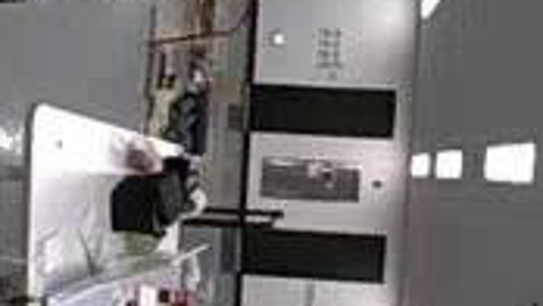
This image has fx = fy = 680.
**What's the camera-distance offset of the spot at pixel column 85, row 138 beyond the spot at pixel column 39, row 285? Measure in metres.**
0.25 m

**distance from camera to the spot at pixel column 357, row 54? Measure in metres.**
9.74 m

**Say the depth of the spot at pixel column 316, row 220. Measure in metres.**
9.60 m

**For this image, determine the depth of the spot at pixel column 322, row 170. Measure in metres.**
9.64 m

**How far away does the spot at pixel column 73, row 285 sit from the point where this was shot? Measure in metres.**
1.26 m

